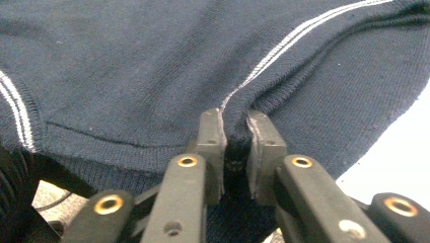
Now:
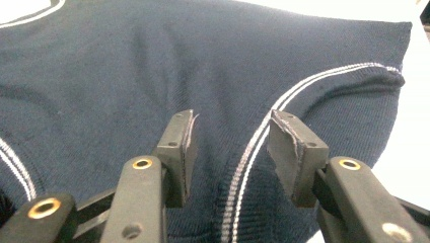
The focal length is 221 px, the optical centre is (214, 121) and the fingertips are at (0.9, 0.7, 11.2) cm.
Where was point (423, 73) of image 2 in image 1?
out of view
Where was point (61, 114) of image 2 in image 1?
[60, 43]
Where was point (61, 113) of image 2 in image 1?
[60, 43]
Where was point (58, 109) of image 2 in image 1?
[56, 39]
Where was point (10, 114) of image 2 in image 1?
[8, 48]
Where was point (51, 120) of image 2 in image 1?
[49, 51]
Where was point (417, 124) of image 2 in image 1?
out of view
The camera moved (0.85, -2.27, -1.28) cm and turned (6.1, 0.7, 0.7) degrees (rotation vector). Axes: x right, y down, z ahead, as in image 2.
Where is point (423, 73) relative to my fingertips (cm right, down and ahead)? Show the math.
Match in image 1: out of view, so can't triangulate
Depth ≈ 20.5 cm
Right of the camera = (x - centre x) · depth / focal length = (423 - 214) · 20.5 / 221 = 19.4 cm
Down from the camera = (y - centre y) · depth / focal length = (73 - 121) · 20.5 / 221 = -4.5 cm
From the fingertips = (right, down, depth) - fingertips = (19.4, -4.5, 20.5) - (0.9, 0.7, 11.2) = (18.5, -5.2, 9.3) cm
If I closed now, would that point be between the fingertips? no
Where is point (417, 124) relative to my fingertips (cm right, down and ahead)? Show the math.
Match in image 1: out of view, so can't triangulate
Depth ≈ 16.5 cm
Right of the camera = (x - centre x) · depth / focal length = (417 - 214) · 16.5 / 221 = 15.2 cm
Down from the camera = (y - centre y) · depth / focal length = (124 - 121) · 16.5 / 221 = 0.2 cm
From the fingertips = (right, down, depth) - fingertips = (15.2, 0.2, 16.5) - (0.9, 0.7, 11.2) = (14.3, -0.5, 5.3) cm
If I closed now, would that point be between the fingertips? no
